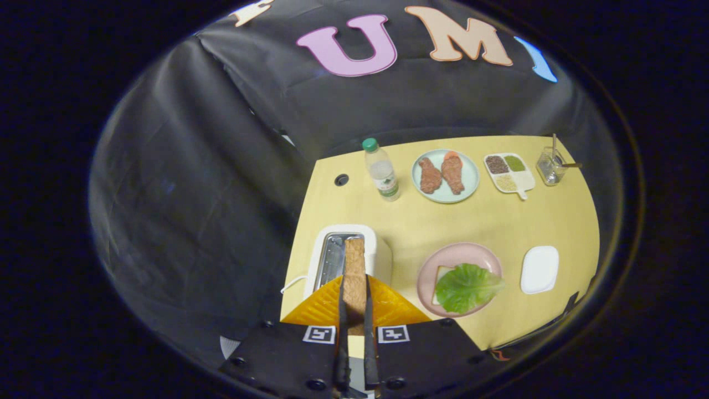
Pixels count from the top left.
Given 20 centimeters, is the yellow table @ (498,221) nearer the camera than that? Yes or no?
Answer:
no
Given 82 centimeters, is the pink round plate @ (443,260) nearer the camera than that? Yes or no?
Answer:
yes
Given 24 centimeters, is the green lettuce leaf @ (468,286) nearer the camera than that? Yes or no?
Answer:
no
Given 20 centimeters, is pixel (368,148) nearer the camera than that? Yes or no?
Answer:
no
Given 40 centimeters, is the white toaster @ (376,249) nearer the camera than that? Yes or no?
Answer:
yes
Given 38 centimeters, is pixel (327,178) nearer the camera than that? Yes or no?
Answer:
no
